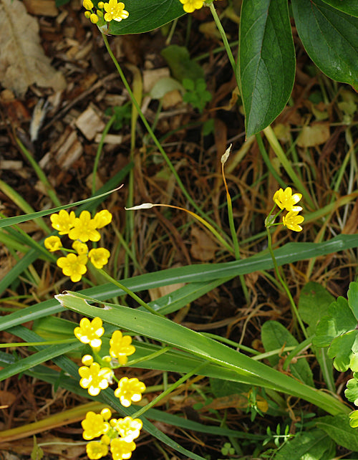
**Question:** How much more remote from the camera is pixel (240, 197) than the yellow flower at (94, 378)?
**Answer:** 228 millimetres

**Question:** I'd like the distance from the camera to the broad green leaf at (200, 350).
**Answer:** 392 millimetres

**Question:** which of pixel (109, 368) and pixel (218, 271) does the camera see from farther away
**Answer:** Pixel (218, 271)

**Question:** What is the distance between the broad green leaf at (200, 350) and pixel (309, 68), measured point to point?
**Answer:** 304 millimetres

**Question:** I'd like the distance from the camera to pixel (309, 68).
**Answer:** 562 millimetres

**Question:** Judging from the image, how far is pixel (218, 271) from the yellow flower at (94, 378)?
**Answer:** 158 millimetres

